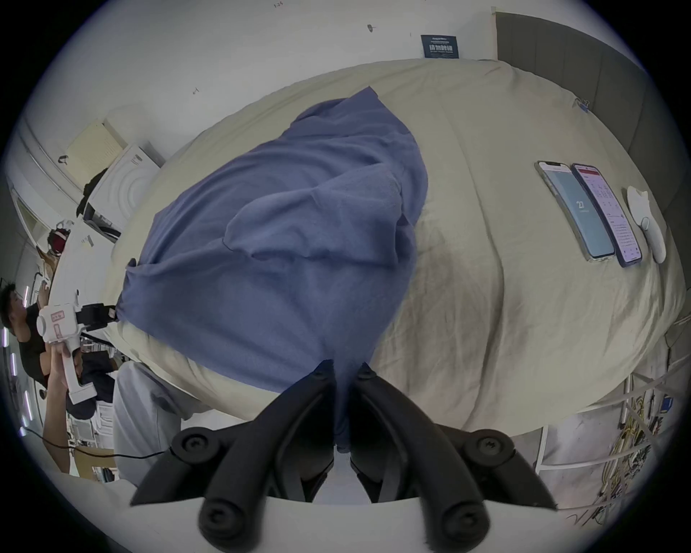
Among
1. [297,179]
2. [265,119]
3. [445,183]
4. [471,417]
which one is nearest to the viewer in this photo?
[471,417]

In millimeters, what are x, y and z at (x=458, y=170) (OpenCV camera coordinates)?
(127, -119, 186)

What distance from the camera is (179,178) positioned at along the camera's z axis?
0.480m

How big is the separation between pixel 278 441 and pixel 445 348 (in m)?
0.125

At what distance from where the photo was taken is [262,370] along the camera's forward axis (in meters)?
0.161

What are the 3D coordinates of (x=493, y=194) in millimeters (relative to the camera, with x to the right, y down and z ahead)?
(153, -85, 165)

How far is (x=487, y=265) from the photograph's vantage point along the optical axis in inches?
5.64

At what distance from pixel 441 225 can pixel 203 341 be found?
0.895 feet

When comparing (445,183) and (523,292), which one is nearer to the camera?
(523,292)

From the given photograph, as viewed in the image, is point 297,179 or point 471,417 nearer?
point 471,417

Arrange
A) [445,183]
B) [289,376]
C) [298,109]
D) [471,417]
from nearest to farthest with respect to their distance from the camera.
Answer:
[471,417], [289,376], [445,183], [298,109]

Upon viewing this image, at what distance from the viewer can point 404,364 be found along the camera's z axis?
136 mm

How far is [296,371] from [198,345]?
0.130 m

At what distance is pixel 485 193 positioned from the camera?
16.8 cm

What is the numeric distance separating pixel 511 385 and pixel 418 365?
7.9 cm

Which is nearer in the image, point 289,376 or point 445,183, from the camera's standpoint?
point 289,376

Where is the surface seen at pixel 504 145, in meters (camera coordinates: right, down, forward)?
(0.216, -0.179, 0.184)

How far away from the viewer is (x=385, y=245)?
0.157 meters

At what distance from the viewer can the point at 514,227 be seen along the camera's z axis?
147 mm

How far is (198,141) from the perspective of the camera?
691mm

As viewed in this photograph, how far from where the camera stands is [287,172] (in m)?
0.243

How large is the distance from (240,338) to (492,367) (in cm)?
21.9

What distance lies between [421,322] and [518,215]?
150 mm
